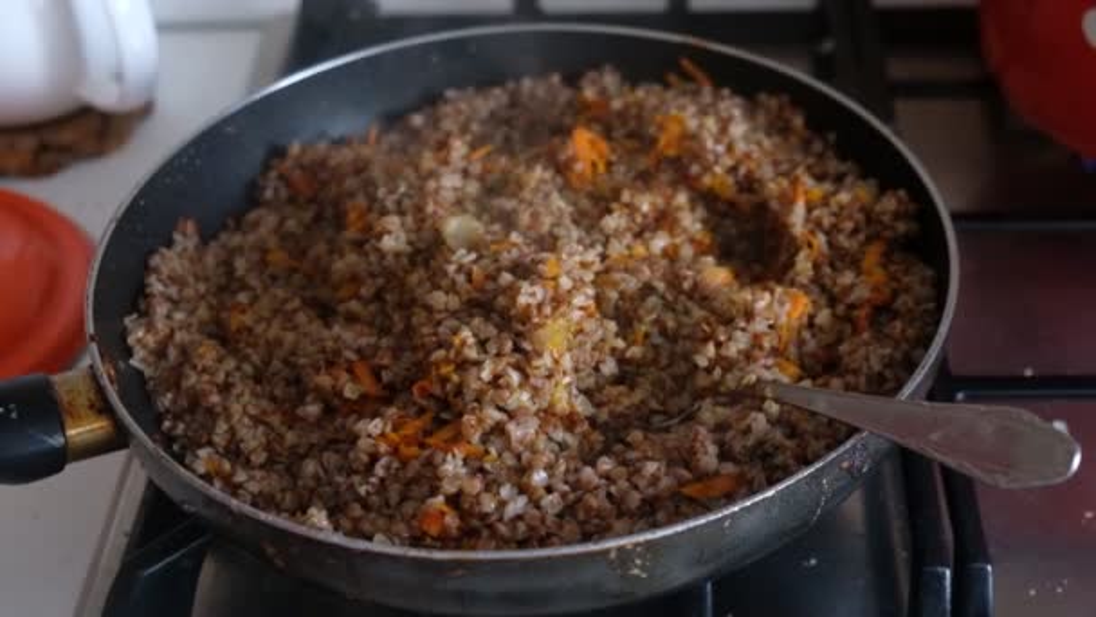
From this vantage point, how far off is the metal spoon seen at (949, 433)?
roughly 59 cm
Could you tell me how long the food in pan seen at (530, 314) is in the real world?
roughly 27 cm
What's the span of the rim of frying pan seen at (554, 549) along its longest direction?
roughly 26 cm
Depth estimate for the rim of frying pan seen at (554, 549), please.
roughly 56 cm
